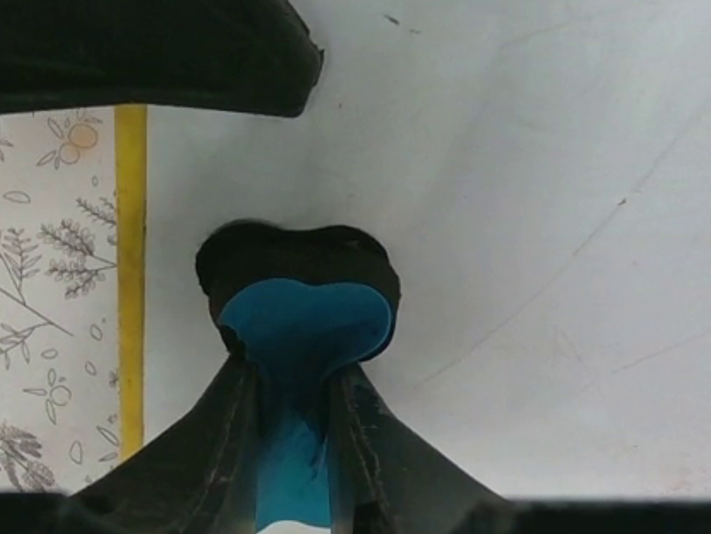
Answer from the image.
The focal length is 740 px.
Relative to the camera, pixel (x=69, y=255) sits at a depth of 304 millimeters.
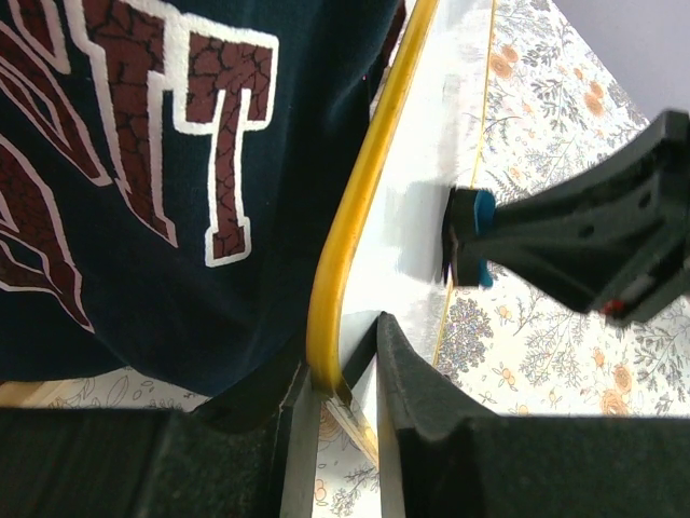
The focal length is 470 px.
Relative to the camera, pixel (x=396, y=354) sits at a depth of 104 millimeters.
